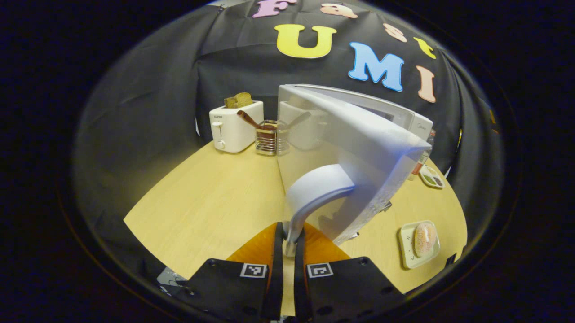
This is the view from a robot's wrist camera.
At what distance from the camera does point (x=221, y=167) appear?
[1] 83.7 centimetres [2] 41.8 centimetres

2

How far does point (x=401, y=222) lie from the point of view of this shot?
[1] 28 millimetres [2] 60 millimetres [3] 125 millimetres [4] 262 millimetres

4

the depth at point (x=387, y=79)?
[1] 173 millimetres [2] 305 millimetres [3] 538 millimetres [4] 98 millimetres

3

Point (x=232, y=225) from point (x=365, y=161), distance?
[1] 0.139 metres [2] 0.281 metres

2

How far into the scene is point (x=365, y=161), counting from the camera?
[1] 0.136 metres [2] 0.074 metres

2

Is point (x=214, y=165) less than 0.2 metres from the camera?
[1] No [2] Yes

1

